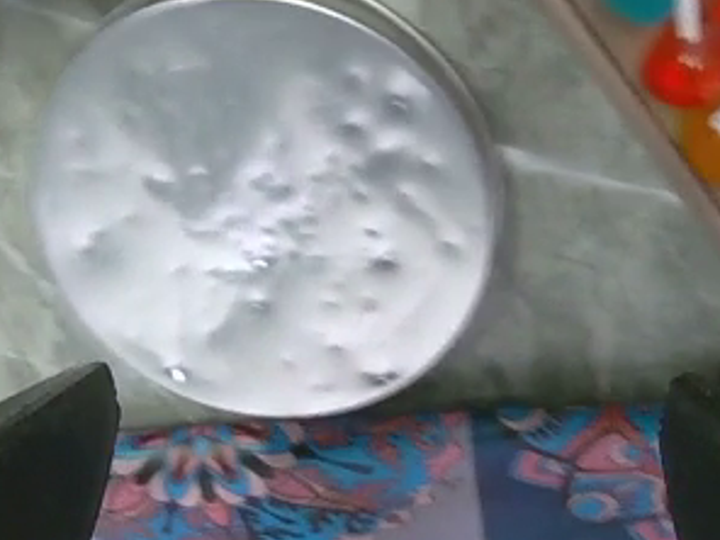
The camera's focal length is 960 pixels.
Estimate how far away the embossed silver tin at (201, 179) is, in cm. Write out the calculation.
Physical span ≈ 8.3 cm
Opposite edges: (39, 147), (497, 239)
Apparent span = √((497 − 39)² + (239 − 147)²) = 467 px
Depth = focal length × physical span ÷ apparent span = 960 × 8.3 ÷ 467 = 17.1 cm
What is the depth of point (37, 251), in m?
0.19
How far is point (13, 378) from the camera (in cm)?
20.6
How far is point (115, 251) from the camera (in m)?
0.18
